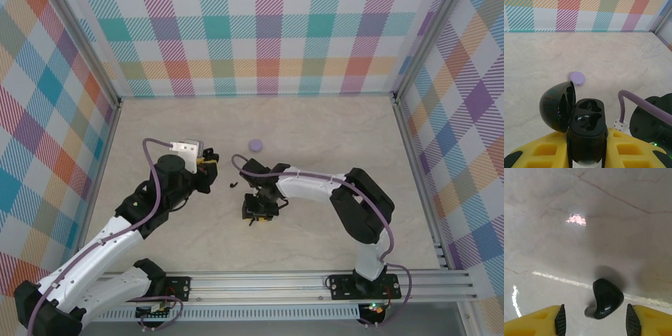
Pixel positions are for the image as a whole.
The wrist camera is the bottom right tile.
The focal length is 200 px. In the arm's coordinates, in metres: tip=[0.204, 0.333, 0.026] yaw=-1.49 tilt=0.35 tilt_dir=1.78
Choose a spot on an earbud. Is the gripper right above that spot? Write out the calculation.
Earbud: pixel (606, 299)
Where the gripper would land: (597, 310)
Offset right in the picture ≈ 0.004 m
Offset up in the picture ≈ 0.007 m
Picture right, in the arm's axes = (cos(yaw), sin(yaw)) = (cos(-1.49), sin(-1.49)) = (0.081, -0.997)
Picture up, in the arm's axes = (-sin(yaw), cos(yaw)) = (0.997, 0.081)
Move = offset right * picture right + offset up * picture up = 0.004 * (0.081, -0.997) + 0.007 * (0.997, 0.081) = (0.007, -0.003) m
Goal = tip + move = (0.204, 0.333) + (0.007, -0.003) = (0.211, 0.330) m
Length of the move = sqrt(0.007^2 + (-0.003)^2) = 0.008 m
Lined up (within 0.02 m)? 0.008 < 0.02, so yes
